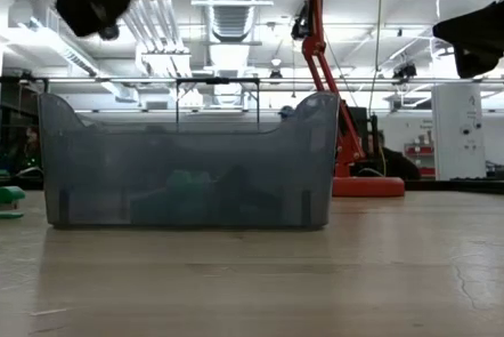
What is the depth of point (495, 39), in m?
0.347
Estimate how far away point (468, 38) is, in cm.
35.5
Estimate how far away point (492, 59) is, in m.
0.383
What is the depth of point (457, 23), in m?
0.358
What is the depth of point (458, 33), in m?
0.357
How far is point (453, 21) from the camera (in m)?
0.359
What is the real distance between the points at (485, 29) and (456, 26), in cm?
2.4
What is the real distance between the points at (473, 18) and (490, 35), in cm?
2.2
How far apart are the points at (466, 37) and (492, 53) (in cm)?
4.1
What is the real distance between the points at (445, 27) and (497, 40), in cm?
4.5
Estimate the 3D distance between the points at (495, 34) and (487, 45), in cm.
1.2
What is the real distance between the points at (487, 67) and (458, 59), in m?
0.038
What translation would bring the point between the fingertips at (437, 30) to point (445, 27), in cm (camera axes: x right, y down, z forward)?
0.4, 0.0, -0.6
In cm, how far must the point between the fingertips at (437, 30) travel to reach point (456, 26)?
1.6
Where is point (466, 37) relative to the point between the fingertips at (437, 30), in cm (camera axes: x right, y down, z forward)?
2.1, 1.0, -1.2
